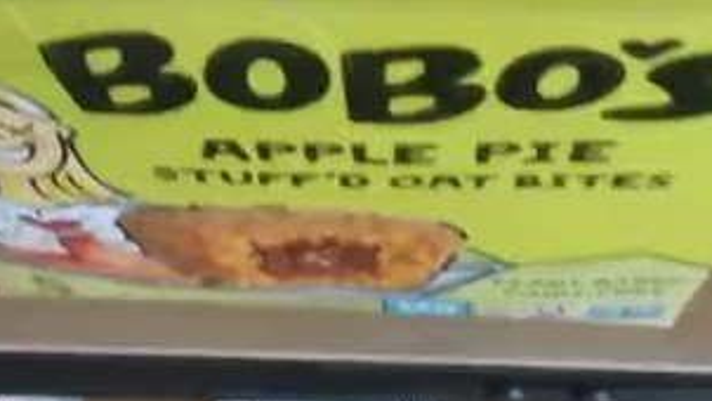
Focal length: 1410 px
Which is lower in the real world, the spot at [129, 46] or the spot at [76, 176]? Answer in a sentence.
Of the spot at [129, 46] and the spot at [76, 176], the spot at [76, 176] is lower.
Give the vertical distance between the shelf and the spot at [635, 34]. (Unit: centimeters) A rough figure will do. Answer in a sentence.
The spot at [635, 34] is 14 centimeters above the shelf.
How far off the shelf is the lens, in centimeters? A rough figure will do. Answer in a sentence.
The camera is 32 centimeters above the shelf.
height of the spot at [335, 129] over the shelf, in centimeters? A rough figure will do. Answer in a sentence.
Relative to the shelf, the height of the spot at [335, 129] is 11 centimeters.
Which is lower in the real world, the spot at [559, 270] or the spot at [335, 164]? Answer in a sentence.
The one that's lower is the spot at [559, 270].
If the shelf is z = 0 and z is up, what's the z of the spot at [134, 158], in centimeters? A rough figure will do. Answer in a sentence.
Relative to the shelf, the height of the spot at [134, 158] is 10 centimeters.
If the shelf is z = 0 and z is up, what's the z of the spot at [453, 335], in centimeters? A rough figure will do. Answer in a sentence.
Measured up from the shelf, the spot at [453, 335] is at 0 centimeters.
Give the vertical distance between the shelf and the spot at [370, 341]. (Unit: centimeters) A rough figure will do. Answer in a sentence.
Relative to the shelf, the height of the spot at [370, 341] is 0 centimeters.
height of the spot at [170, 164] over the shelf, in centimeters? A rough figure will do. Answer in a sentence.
Relative to the shelf, the height of the spot at [170, 164] is 10 centimeters.
